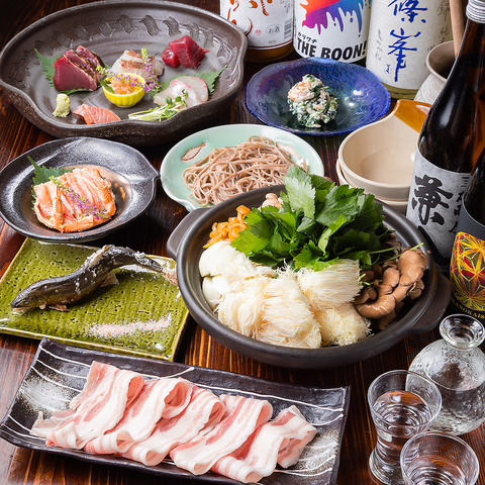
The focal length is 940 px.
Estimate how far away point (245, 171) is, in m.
1.080
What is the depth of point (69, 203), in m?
1.022
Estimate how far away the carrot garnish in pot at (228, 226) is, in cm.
91.9
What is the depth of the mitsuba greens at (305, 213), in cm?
87.1
